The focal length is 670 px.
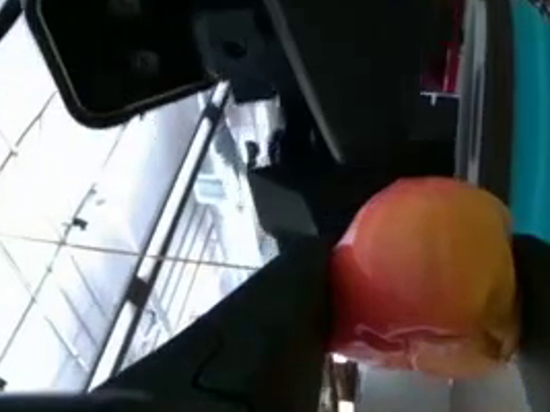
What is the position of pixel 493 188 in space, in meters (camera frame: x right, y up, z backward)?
(0.076, 0.006, -0.224)

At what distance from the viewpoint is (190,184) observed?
3947 mm

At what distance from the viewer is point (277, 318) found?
0.253 ft

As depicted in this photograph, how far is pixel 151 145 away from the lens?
176.23 inches

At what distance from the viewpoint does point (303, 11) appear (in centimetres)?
11.3

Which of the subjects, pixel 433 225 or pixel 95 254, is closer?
pixel 433 225

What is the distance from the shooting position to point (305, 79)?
0.356 ft

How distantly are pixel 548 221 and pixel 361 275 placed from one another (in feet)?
0.559

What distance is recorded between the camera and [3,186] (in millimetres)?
3389

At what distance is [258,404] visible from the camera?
0.064 meters

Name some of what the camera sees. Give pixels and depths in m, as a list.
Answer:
- small orange fruit [421, 268]: 0.084 m

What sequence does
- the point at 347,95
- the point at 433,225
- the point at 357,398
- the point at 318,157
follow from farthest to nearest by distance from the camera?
the point at 357,398, the point at 318,157, the point at 347,95, the point at 433,225

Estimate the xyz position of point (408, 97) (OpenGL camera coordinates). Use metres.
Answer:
(0.022, 0.018, -0.106)

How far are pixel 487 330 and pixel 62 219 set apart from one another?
3.969 meters

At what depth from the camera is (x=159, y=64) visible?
0.191m

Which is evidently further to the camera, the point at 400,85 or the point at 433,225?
the point at 400,85
